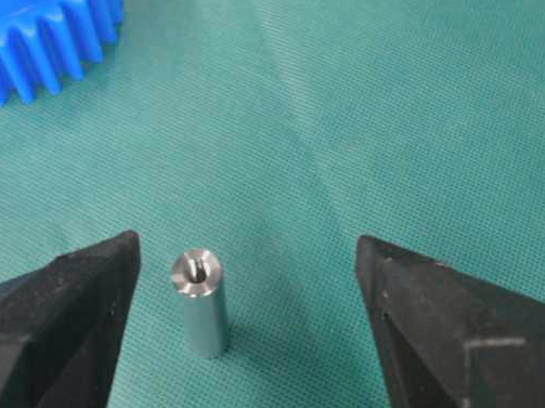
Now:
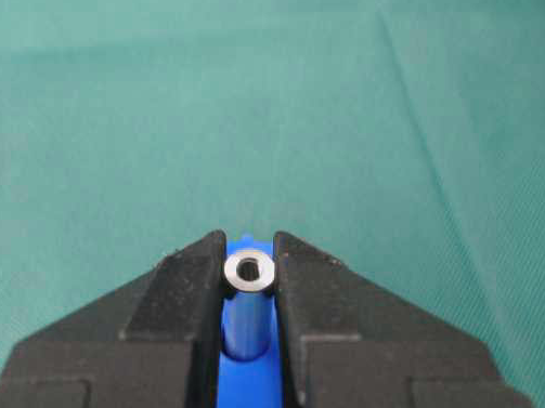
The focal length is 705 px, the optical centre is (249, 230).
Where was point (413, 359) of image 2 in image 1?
on the gripper
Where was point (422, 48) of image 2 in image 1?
out of view
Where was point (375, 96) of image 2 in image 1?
out of view
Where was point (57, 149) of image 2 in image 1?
out of view
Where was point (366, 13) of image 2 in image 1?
out of view
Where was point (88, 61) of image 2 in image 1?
out of view
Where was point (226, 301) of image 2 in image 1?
moved
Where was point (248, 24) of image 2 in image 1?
out of view
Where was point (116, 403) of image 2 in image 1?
on the gripper
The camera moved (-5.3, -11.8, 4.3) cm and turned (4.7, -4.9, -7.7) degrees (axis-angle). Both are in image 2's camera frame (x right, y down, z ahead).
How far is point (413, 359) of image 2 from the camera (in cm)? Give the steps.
In image 1: it moves with the camera, so can't triangulate
Depth ≈ 8.9 cm
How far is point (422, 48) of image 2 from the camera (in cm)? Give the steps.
In image 1: out of view, so can't triangulate
Depth ≈ 30.3 cm
